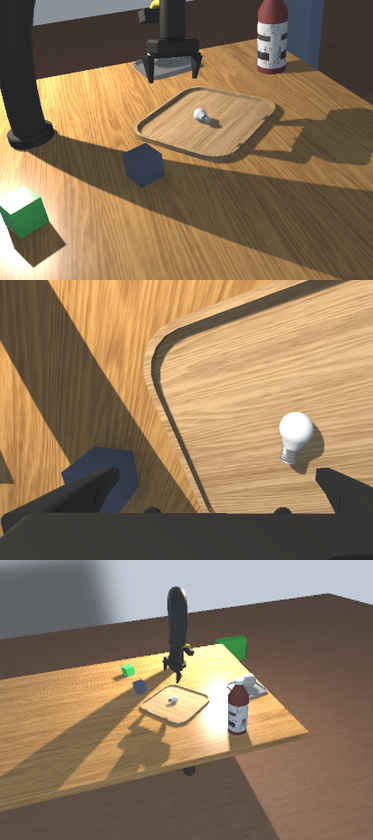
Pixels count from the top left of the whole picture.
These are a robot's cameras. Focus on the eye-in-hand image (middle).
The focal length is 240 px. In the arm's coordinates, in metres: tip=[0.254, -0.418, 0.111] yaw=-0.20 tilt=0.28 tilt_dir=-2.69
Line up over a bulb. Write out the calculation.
Bulb: pixel (294, 435)
Spot straight below the gripper: (243, 398)
Offset right in the picture ≈ 0.042 m
Offset up in the picture ≈ -0.015 m
Picture right, in the arm's axes = (cos(yaw), sin(yaw)) = (cos(-0.20), sin(-0.20)) = (0.980, -0.199)
Picture up, in the arm's axes = (-sin(yaw), cos(yaw)) = (0.199, 0.980)
Move = offset right * picture right + offset up * picture up = 0.042 * (0.980, -0.199) + (-0.015) * (0.199, 0.980) = (0.038, -0.023) m
New position = tip + move = (0.254, -0.418) + (0.038, -0.023) = (0.292, -0.441) m
Length of the move = sqrt(0.038^2 + (-0.023)^2) = 0.044 m
Already lined up (within 0.02 m)? 0.044 >= 0.02, so no
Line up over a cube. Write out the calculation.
Cube: pixel (101, 460)
Spot straight below the gripper: (243, 398)
Offset right in the picture ≈ -0.137 m
Offset up in the picture ≈ -0.072 m
Picture right, in the arm's axes = (cos(yaw), sin(yaw)) = (cos(-0.20), sin(-0.20)) = (0.980, -0.199)
Picture up, in the arm's axes = (-sin(yaw), cos(yaw)) = (0.199, 0.980)
Move = offset right * picture right + offset up * picture up = -0.137 * (0.980, -0.199) + (-0.072) * (0.199, 0.980) = (-0.149, -0.043) m
New position = tip + move = (0.254, -0.418) + (-0.149, -0.043) = (0.105, -0.461) m
Length of the move = sqrt((-0.149)^2 + (-0.043)^2) = 0.155 m
Already lined up (within 0.02 m)? 0.155 >= 0.02, so no
